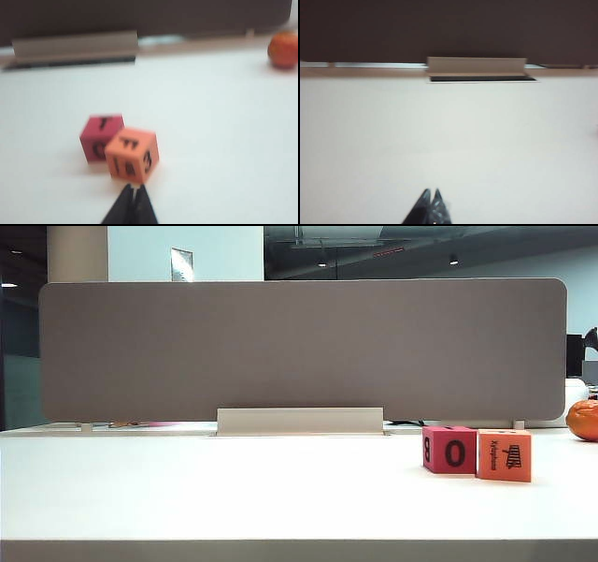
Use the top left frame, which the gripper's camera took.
**The red-pink cube at (100, 137) is on the left or the right of the end effector?**
Left.

**is the orange cube at (133, 154) more right than the gripper fingers
(yes/no)**
No.

**Still short of the red-pink cube at (100, 137) after the jaws advance 42 centimeters straight ahead? (yes/no)**
No.

